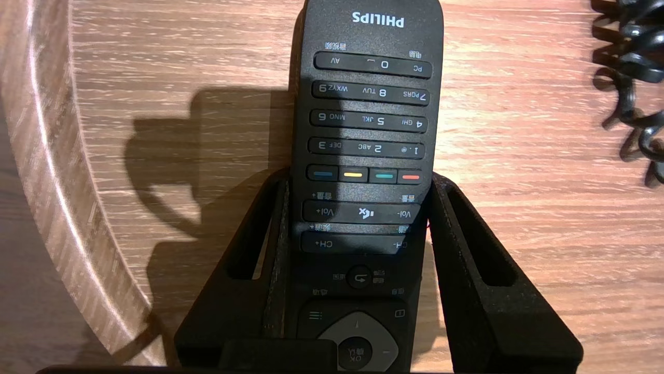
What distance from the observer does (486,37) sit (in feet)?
0.45

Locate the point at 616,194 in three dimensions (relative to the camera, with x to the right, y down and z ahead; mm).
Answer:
(135, 2, 161)

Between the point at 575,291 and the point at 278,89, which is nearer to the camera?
the point at 278,89

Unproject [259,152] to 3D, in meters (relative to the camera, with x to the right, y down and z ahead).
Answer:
(-0.029, -0.015, 0.134)

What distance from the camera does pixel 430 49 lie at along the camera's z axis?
90 millimetres

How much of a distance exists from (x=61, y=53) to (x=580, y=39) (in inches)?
8.04

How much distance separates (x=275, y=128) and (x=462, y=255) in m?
0.09

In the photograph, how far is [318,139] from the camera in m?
0.09

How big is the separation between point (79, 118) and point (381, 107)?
4.36 inches

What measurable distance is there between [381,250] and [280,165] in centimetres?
6.0

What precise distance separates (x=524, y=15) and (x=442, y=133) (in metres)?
0.06

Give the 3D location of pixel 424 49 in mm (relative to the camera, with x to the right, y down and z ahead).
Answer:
(24, -38, 90)

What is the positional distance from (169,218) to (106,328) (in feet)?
0.15

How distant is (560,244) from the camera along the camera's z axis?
16.2 centimetres

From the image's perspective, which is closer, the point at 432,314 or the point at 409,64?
the point at 409,64

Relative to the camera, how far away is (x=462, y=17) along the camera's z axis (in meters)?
0.14

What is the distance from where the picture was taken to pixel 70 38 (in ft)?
0.39

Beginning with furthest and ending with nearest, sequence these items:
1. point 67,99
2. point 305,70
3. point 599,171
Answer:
point 599,171
point 67,99
point 305,70

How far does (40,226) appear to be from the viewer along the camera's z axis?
0.12 metres

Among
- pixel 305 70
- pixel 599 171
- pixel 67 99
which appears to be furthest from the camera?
pixel 599 171

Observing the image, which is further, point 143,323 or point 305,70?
point 143,323

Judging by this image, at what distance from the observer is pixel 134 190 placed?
5.04 inches

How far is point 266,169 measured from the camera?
0.14 m
